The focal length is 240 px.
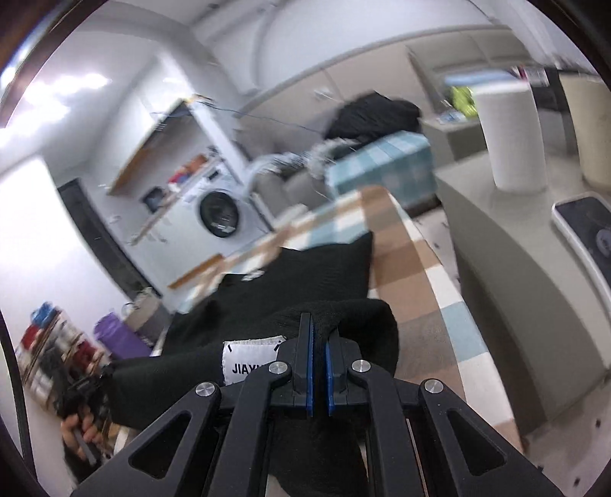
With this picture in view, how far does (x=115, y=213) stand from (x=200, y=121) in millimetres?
2558

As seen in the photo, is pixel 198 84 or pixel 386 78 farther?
pixel 386 78

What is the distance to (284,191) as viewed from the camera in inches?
78.34

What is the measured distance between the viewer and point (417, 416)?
6.0 centimetres

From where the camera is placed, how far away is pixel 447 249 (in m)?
0.96

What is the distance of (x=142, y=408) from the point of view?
0.529ft

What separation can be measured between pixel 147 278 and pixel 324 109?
386.9 centimetres

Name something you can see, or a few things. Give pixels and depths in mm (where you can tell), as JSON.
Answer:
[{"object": "phone", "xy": [588, 226]}, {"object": "tablecloth", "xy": [416, 275], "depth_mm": 287}, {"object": "paper roll", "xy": [508, 138]}, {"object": "white label", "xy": [250, 359]}]

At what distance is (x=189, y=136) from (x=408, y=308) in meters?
3.63

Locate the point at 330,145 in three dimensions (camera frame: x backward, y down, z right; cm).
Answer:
(-169.7, -94.4, 12.9)

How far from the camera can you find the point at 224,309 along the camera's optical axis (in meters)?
0.45

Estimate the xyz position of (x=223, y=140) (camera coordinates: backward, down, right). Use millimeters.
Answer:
(-1981, -1238, -904)

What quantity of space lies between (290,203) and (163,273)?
2.69 meters

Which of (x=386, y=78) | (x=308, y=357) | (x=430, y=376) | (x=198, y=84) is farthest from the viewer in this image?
(x=386, y=78)

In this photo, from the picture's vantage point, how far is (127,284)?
3160mm

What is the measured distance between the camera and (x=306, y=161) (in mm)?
1986

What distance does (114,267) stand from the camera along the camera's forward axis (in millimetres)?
2969

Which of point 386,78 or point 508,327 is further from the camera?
point 386,78
